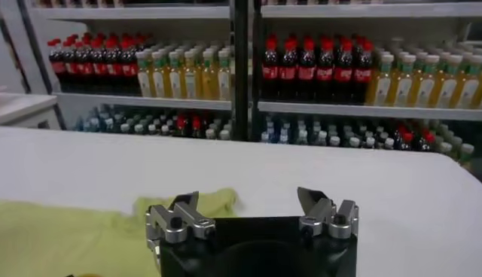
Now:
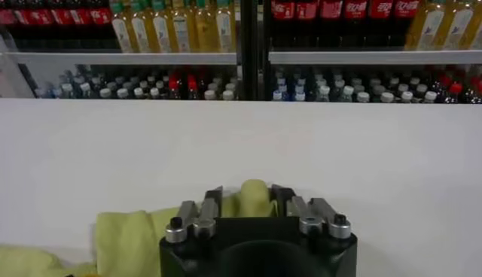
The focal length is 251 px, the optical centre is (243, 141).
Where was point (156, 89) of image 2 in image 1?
[166, 127]
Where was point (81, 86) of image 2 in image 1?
[106, 120]
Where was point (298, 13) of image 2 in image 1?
[280, 75]
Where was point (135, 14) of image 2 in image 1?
[156, 69]
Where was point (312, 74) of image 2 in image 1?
[296, 120]
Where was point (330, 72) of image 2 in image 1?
[311, 119]
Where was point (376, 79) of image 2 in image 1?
[348, 126]
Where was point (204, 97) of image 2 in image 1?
[205, 134]
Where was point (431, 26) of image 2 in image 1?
[382, 89]
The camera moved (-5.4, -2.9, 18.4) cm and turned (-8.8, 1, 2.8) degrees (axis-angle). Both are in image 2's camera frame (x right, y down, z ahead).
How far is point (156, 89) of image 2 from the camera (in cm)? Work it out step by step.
Same point in image 1: (166, 127)
Lens distortion: small
With the camera's turn undone = (166, 127) rotated by (8.8, -1, -2.8) degrees = (158, 92)
Parallax in y = 92 - 89 = 3 px, too small to triangulate
Estimated depth: about 96.6 cm
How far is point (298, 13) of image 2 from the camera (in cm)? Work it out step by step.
Same point in image 1: (280, 75)
Lens distortion: small
With the camera's turn undone = (280, 75) rotated by (8.8, -1, -2.8) degrees = (273, 30)
Parallax in x = 273 - 298 = -25 px
Pixels from centre = 273 - 243 = 30 px
Depth = (focal length * move right - pixels from centre * move ahead) / parallax = (251 * (-5.4) - 30 * 18.4) / (-25) = (-1355.4 - 552) / (-25) = -1907.4 / (-25) = 76.3 cm
